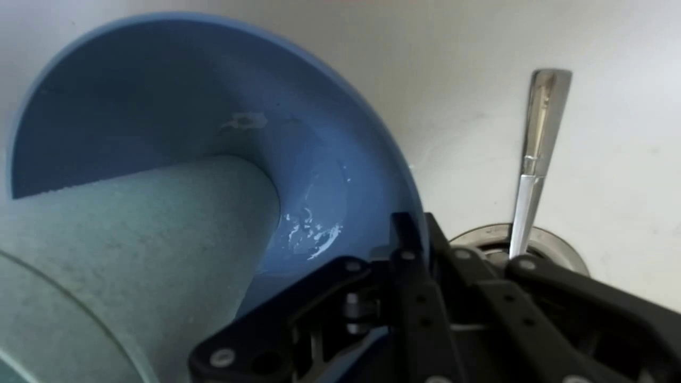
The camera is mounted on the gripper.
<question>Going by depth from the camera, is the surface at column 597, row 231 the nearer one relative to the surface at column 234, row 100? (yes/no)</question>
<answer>No</answer>
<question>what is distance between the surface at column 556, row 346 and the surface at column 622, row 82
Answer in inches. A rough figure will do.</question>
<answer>7</answer>
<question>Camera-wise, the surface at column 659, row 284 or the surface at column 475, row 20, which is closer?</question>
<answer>surface at column 475, row 20</answer>
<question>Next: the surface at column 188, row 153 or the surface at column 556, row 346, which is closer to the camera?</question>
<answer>surface at column 556, row 346</answer>
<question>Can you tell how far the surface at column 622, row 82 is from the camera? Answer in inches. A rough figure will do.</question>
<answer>8</answer>
